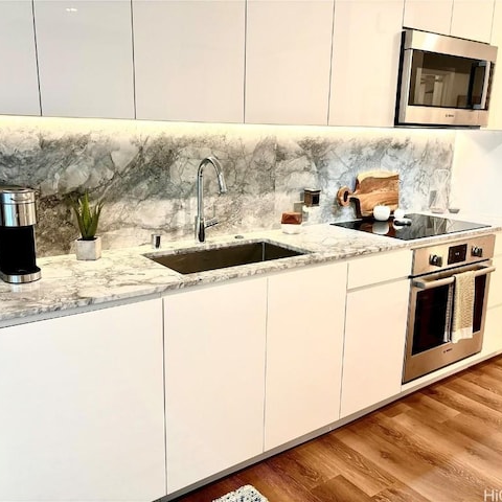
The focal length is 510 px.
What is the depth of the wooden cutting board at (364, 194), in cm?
317.0
